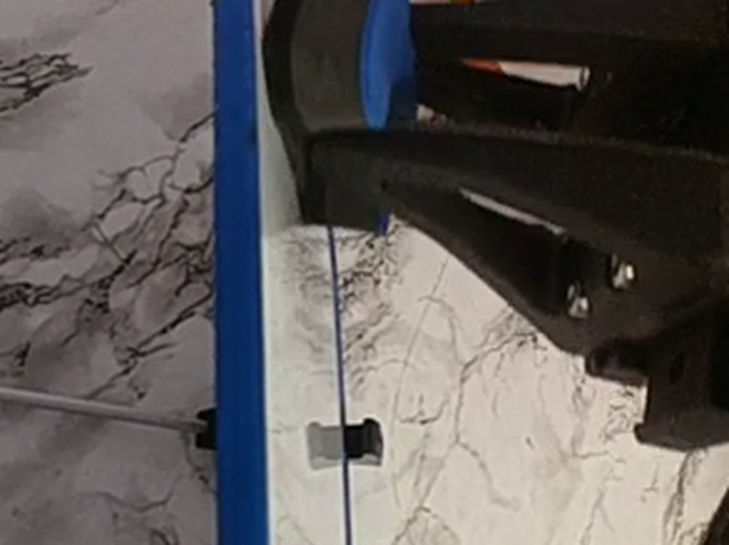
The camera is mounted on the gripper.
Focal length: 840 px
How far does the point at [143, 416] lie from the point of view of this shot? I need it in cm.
27.0
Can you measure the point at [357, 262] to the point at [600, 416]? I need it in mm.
198
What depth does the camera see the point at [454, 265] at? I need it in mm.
414
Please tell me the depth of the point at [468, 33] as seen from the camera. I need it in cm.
16.0
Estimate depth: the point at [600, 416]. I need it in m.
0.473
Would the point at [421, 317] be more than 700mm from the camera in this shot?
Nope
